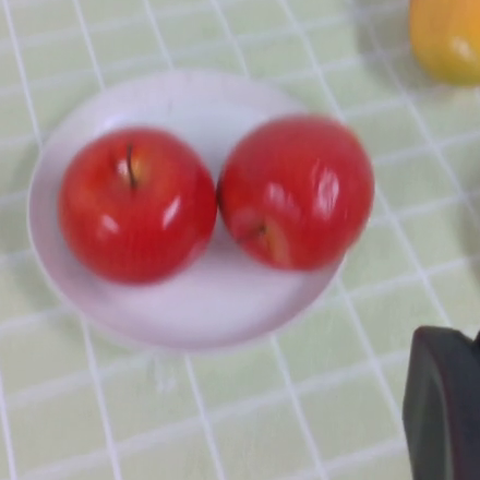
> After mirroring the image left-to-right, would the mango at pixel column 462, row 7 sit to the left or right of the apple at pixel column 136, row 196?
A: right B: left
B
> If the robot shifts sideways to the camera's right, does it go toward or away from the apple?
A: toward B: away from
B
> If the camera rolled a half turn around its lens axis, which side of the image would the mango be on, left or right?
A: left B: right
A
